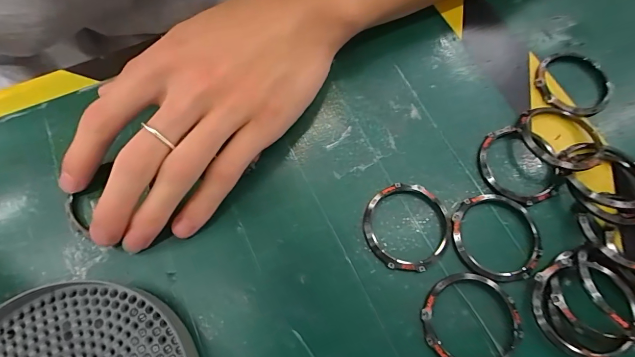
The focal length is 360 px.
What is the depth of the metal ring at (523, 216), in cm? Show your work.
Edge pixels: (452, 237), (539, 237)
Real span ≈ 4.8 cm
Span in the image = 539 − 452 = 87 px
Depth = focal length × real span ÷ span in the image = 360 × 4.8 ÷ 87 = 19.9 cm
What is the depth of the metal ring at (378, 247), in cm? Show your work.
Edge pixels: (405, 183), (405, 270)
Real span ≈ 4.8 cm
Span in the image = 270 − 183 = 87 px
Depth = focal length × real span ÷ span in the image = 360 × 4.8 ÷ 87 = 19.9 cm
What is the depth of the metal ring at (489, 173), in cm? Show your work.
Edge pixels: (485, 136), (542, 201)
Real span ≈ 5.0 cm
Span in the image = √((542 − 485)² + (201 − 136)²) = 86 px
Depth = focal length × real span ÷ span in the image = 360 × 5.0 ÷ 86 = 20.9 cm
